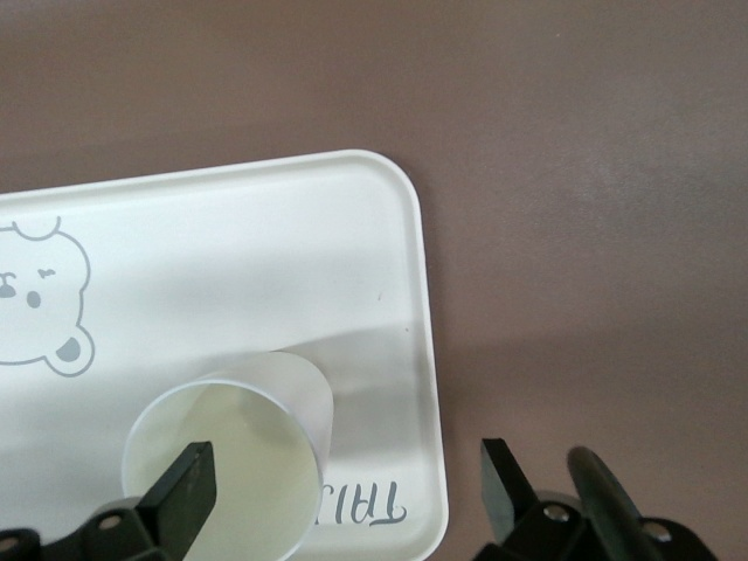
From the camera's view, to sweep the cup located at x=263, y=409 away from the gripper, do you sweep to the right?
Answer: No.
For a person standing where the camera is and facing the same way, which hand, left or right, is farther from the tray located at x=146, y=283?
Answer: Right.
